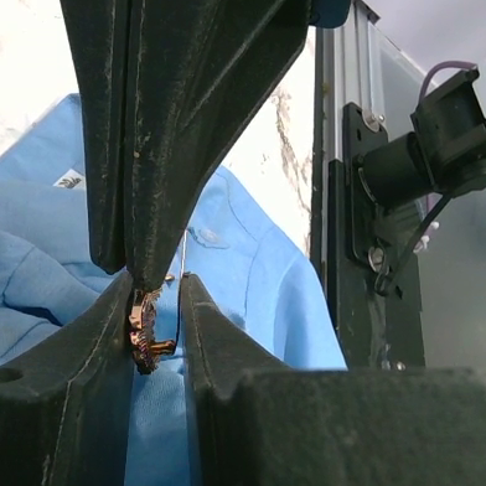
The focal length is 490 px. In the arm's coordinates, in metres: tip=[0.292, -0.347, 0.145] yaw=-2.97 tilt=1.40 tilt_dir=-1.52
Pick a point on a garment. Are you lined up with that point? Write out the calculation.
Garment: pixel (56, 278)
Where the gripper would land if lowered vertically: (23, 357)
Error right in the picture ≈ -0.021 m, after correcting for the viewing angle (in raw pixels, the point is right of the landing spot)
Error up in the picture ≈ 0.008 m
Picture right, in the arm's axes = (cos(yaw), sin(yaw)) = (cos(-2.97), sin(-2.97)) = (-0.985, -0.171)
Picture up, in the arm's axes = (-sin(yaw), cos(yaw)) = (0.171, -0.985)
Move = error right · picture right + error up · picture up = -0.021 · (-0.985, -0.171) + 0.008 · (0.171, -0.985) = (0.022, -0.004) m
Target = tip + move = (0.292, -0.347) + (0.022, -0.004) = (0.314, -0.351) m
Length of the move = √(0.022² + (-0.004)²) = 0.022 m
Lined up (within 0.02 m)? 0.022 ≥ 0.02, so no
